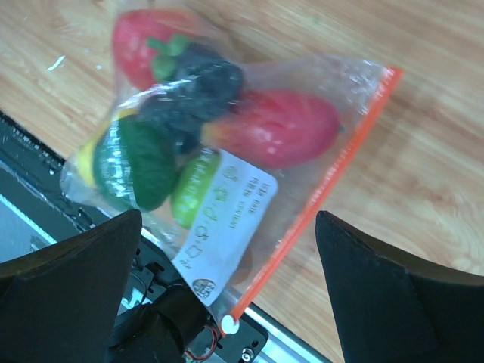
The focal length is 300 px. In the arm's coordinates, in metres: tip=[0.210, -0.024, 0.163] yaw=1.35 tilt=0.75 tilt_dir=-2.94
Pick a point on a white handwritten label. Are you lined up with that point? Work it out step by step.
White handwritten label: at (240, 192)
Spot straight below the gripper: (273, 182)
Error right in the image ≈ -0.024 m
Error up in the image ≈ -0.008 m
Image right, in the arm's axes = (cos(yaw), sin(yaw)) = (cos(1.35), sin(1.35)) = (0.219, 0.976)
Image up, in the arm's axes = (-sin(yaw), cos(yaw)) = (-0.976, 0.219)
Move = error right × image right + error up × image up = -0.024 × (0.219, 0.976) + (-0.008) × (-0.976, 0.219) = (0.003, -0.025) m
Target = tip + move = (0.210, -0.024) + (0.003, -0.025) = (0.213, -0.049) m
Length of the move = √(0.003² + (-0.025)²) = 0.025 m
Lined up (within 0.02 m)? 0.025 ≥ 0.02, so no
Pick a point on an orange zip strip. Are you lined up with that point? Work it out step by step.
Orange zip strip: at (392, 76)
Spot straight below the gripper: (273, 182)
Error right in the image ≈ 0.081 m
Error up in the image ≈ 0.080 m
Image right, in the arm's axes = (cos(yaw), sin(yaw)) = (cos(1.35), sin(1.35)) = (0.219, 0.976)
Image up, in the arm's axes = (-sin(yaw), cos(yaw)) = (-0.976, 0.219)
Move = error right × image right + error up × image up = 0.081 × (0.219, 0.976) + 0.080 × (-0.976, 0.219) = (-0.060, 0.097) m
Target = tip + move = (0.210, -0.024) + (-0.060, 0.097) = (0.150, 0.073) m
Length of the move = √((-0.060)² + 0.097²) = 0.114 m
Lined up (within 0.02 m)? 0.114 ≥ 0.02, so no
